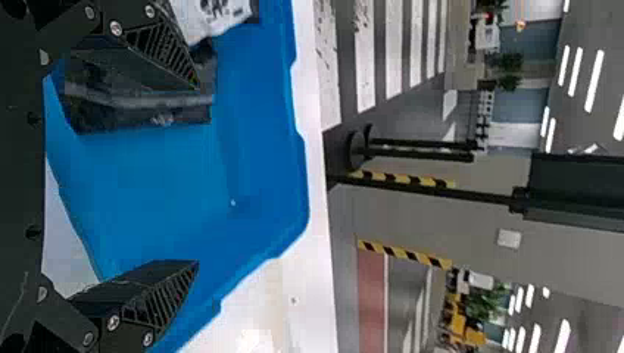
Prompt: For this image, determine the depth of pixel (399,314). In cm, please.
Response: 473.5

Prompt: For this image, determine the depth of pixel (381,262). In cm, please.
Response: 372.7

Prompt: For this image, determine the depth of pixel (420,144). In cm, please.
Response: 257.3

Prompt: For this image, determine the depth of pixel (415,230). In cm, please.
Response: 252.6

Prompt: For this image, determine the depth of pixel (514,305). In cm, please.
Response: 903.1

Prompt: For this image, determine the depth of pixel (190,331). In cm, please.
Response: 26.1

